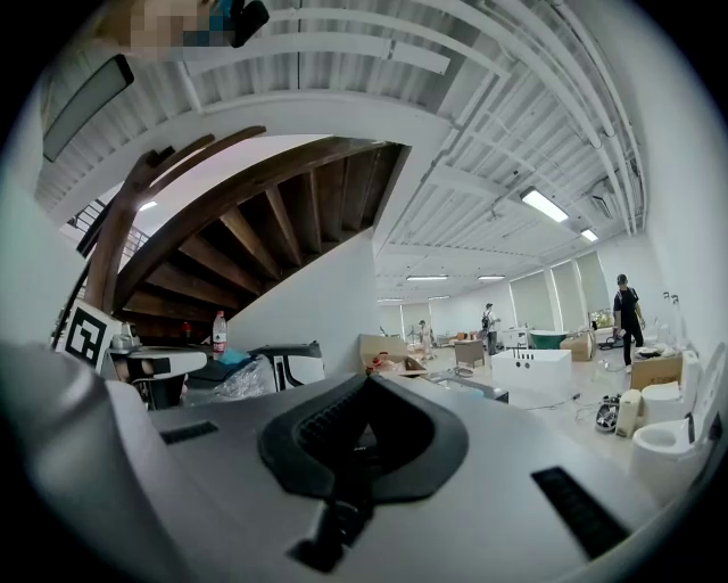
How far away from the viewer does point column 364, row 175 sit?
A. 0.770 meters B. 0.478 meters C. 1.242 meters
C.
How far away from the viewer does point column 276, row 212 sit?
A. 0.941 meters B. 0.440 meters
A.
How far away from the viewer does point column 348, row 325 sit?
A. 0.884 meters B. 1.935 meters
B.
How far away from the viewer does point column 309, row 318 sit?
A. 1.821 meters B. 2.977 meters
A.
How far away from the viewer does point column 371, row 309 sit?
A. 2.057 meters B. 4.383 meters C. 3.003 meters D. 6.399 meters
A.
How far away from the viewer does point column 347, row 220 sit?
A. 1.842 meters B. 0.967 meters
A.
